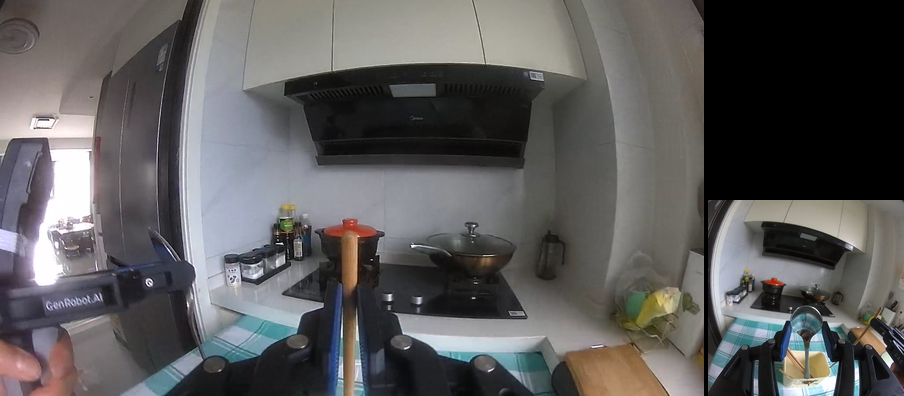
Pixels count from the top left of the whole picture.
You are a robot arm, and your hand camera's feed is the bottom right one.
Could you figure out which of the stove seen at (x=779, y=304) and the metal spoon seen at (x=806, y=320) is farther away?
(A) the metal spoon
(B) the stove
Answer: B
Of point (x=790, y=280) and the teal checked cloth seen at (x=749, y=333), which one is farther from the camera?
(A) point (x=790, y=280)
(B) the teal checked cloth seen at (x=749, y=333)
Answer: A
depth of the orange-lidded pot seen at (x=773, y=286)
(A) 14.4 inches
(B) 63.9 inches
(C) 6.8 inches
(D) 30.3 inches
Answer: D
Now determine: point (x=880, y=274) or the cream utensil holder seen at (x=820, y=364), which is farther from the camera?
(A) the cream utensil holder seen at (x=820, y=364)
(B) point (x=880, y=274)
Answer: B
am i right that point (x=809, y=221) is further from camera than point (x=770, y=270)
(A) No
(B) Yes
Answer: A
